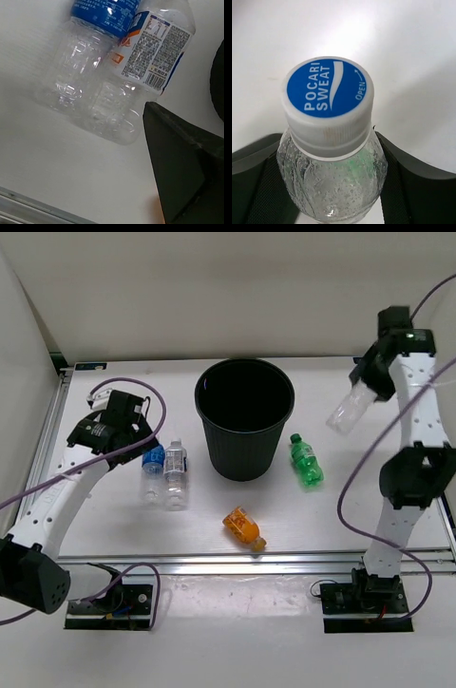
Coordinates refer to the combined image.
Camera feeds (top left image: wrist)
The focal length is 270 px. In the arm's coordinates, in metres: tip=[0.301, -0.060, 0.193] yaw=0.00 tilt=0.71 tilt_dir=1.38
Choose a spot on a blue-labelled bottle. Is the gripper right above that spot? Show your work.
Blue-labelled bottle: pixel (104, 21)
Where the gripper would land: (49, 61)
Error right in the picture ≈ 0.049 m
Error up in the picture ≈ 0.047 m
Picture right, in the arm's axes = (cos(yaw), sin(yaw)) = (cos(0.00), sin(0.00)) = (1.000, 0.000)
Picture up, in the arm's axes = (-sin(yaw), cos(yaw)) = (0.000, 1.000)
Move = error right × picture right + error up × picture up = 0.049 × (1.000, 0.000) + 0.047 × (0.000, 1.000) = (0.049, 0.047) m
Target = tip + move = (0.301, -0.060) + (0.049, 0.047) = (0.350, -0.013) m
Length of the move = √(0.049² + 0.047²) = 0.068 m
Lined up (within 0.02 m)? 0.068 ≥ 0.02, so no
